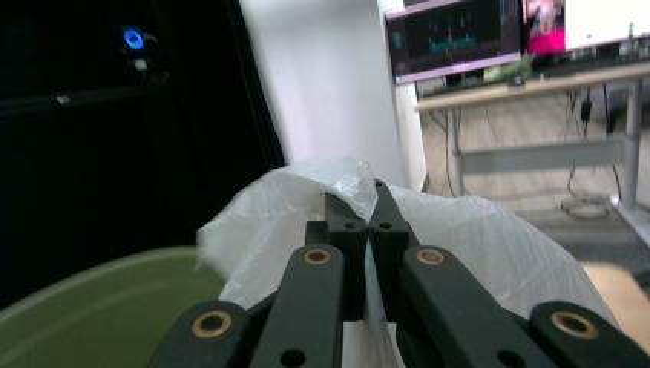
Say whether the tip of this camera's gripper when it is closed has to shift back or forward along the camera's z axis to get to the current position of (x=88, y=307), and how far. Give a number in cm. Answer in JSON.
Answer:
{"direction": "forward", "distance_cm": 18.3}

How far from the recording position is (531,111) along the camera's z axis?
375.4 cm

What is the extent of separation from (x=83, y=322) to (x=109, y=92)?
3.947 ft

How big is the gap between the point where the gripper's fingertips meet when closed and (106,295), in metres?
0.297

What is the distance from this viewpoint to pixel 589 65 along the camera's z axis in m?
1.352

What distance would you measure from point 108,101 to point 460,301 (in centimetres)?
150.1

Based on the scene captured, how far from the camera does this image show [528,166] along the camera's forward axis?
5.558ft

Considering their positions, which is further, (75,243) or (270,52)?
(270,52)

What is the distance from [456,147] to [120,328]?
1.748 m

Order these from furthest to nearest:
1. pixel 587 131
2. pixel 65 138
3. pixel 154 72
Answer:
1. pixel 587 131
2. pixel 154 72
3. pixel 65 138

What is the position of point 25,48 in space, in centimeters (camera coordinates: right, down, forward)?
(-93.8, -42.5, 104.1)

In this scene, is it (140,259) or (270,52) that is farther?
(270,52)

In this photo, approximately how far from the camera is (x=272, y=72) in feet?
6.111

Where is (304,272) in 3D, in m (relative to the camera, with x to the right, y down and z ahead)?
(-0.004, 0.018, 0.066)

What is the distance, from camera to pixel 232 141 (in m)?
1.616

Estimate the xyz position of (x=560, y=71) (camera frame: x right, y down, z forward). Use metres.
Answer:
(0.979, -0.466, 1.371)

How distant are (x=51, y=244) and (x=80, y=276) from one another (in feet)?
3.460

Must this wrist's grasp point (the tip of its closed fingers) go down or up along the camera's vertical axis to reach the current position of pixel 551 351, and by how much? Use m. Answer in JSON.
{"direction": "down", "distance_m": 0.019}

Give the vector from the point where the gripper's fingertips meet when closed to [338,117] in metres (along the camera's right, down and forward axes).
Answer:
(0.067, -0.374, 1.737)

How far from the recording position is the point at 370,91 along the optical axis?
69.05 inches

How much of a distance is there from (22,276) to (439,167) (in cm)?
258.1

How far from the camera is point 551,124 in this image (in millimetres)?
3107

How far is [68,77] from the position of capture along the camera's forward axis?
113.8 cm

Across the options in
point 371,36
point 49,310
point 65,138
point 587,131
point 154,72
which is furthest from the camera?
point 587,131

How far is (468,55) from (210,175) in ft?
4.591

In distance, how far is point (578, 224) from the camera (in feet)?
5.265

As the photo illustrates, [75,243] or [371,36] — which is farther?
[371,36]
